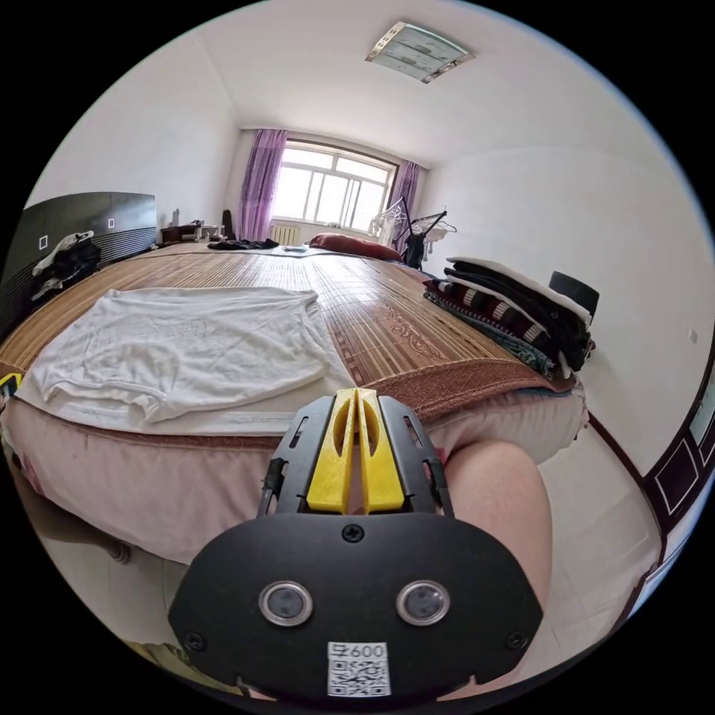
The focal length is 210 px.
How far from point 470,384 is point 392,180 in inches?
197.53

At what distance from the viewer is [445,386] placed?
265 millimetres

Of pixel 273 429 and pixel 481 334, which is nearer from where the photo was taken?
pixel 273 429

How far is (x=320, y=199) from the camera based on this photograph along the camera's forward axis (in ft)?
11.522

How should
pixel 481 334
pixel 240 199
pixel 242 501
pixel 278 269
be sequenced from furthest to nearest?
pixel 240 199 → pixel 278 269 → pixel 481 334 → pixel 242 501

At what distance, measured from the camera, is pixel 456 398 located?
0.247 m

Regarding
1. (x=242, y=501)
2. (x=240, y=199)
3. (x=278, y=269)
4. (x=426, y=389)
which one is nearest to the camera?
(x=242, y=501)

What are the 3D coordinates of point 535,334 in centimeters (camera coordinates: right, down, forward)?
(45.7, -8.5, 42.2)

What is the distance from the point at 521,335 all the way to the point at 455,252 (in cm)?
319.2

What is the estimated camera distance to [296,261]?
1.070 m

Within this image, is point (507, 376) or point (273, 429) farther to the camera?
point (507, 376)

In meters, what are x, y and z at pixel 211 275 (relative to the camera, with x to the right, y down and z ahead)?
(-0.537, -0.338, 0.623)

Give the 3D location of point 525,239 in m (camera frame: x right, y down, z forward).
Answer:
(2.062, -1.569, 1.797)

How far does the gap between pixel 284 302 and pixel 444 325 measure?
391 millimetres

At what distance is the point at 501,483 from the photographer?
0.525 ft

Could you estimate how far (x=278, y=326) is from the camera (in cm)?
37.0

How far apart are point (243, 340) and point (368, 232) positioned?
460.8 centimetres

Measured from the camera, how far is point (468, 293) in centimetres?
55.5

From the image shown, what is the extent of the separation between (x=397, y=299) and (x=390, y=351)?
0.327 meters

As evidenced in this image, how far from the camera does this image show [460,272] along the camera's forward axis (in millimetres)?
582

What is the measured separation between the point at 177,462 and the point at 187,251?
150.8cm

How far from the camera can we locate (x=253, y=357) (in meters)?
0.282

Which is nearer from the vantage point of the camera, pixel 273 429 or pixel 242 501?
pixel 242 501
